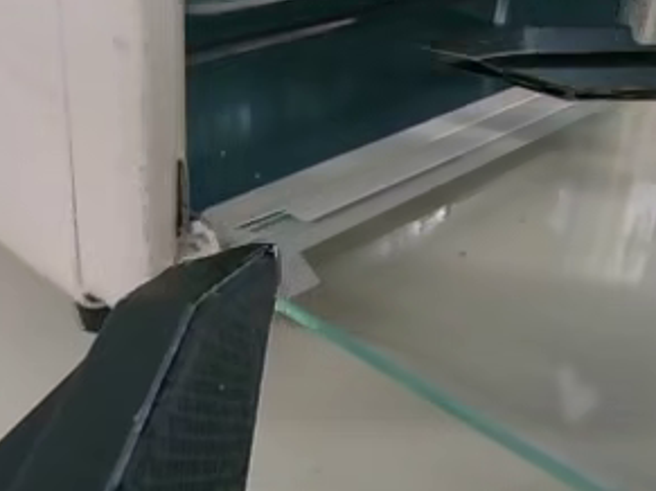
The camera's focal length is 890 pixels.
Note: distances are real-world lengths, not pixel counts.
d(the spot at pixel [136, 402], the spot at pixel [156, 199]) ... 150 mm
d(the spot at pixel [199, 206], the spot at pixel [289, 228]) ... 23 mm
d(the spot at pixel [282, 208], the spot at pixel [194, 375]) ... 162 mm
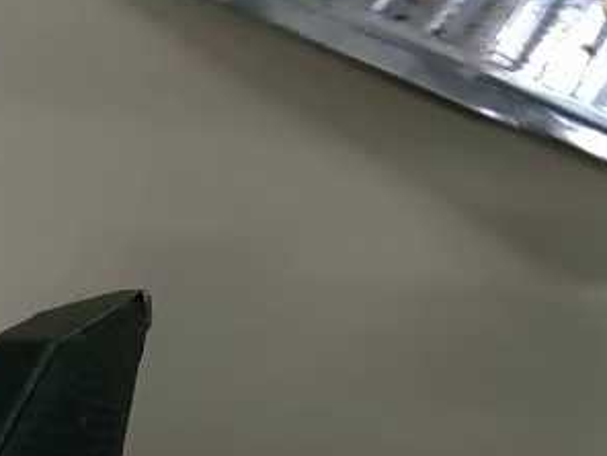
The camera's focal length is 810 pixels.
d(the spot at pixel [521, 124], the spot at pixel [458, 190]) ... 22 mm
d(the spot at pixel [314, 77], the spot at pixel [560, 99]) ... 52 mm
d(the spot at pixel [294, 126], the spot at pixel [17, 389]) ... 101 mm
